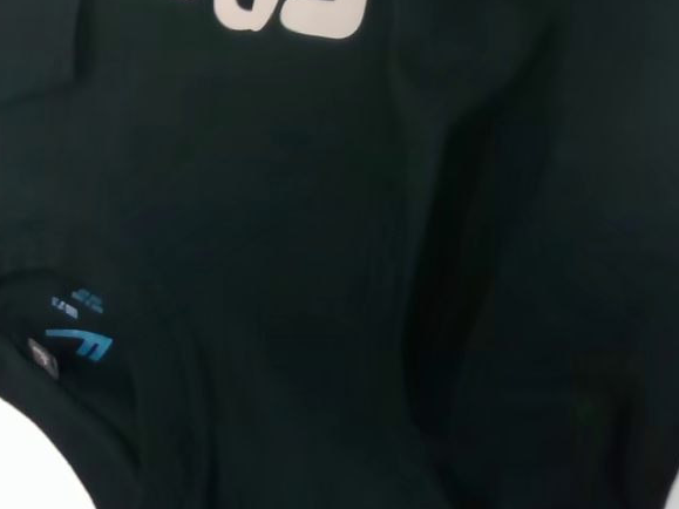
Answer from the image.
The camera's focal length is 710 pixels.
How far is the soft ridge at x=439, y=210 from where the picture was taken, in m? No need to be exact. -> around 0.24 meters
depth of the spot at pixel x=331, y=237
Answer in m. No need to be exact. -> around 0.25 meters
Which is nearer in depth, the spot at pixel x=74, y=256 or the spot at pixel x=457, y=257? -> the spot at pixel x=457, y=257
